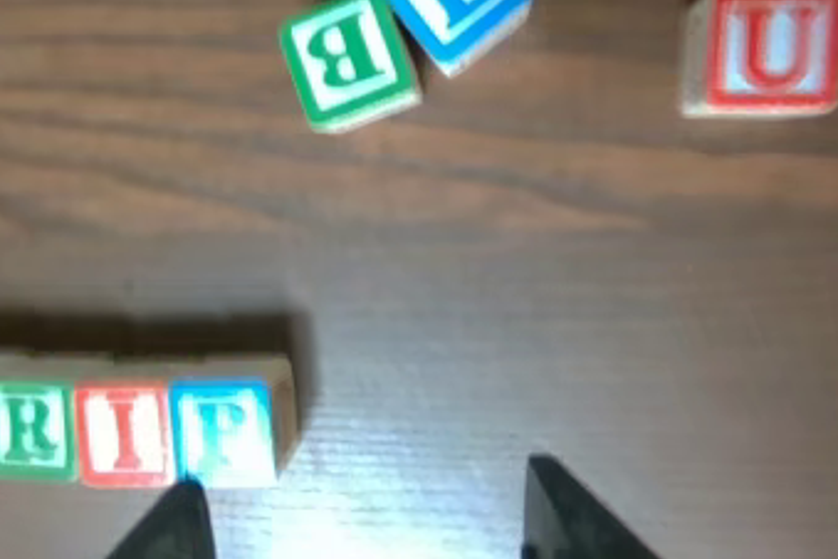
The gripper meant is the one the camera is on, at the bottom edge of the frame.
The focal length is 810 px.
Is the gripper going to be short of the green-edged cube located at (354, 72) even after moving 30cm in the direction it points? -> No.
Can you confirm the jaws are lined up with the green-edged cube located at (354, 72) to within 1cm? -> No.
